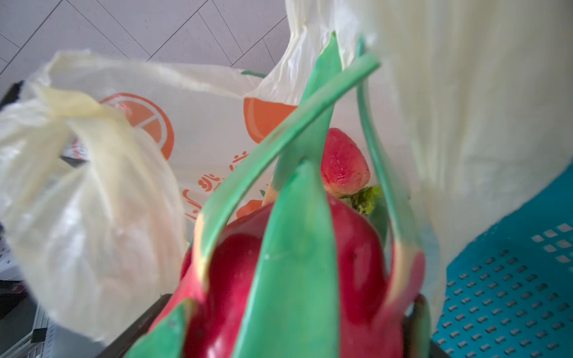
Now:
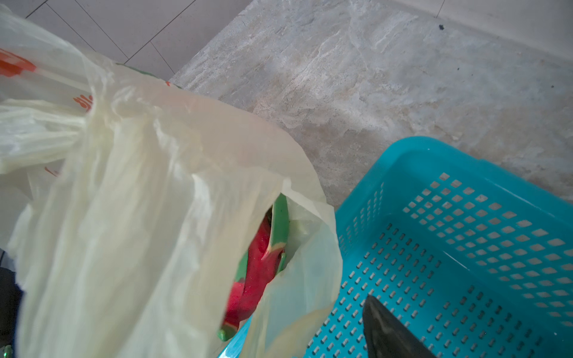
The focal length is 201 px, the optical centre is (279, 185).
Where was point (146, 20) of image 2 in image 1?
[263, 20]
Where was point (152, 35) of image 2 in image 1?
[265, 33]
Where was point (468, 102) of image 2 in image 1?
out of view
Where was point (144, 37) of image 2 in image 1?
[259, 35]
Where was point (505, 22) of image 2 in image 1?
out of view
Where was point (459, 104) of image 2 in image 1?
out of view
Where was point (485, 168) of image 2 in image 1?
out of view
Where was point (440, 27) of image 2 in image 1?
out of view
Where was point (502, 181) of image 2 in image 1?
out of view
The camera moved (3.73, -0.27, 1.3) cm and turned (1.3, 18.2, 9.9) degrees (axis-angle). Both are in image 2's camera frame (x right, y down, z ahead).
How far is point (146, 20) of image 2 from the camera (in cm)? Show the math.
In image 1: (263, 20)
Lens distortion: small, but non-square pixels can throw off triangulation
Estimated depth ~ 43.0 cm
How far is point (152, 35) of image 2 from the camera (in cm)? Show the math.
In image 1: (265, 33)
Lens distortion: small, but non-square pixels can throw off triangulation
Estimated depth ~ 45.4 cm
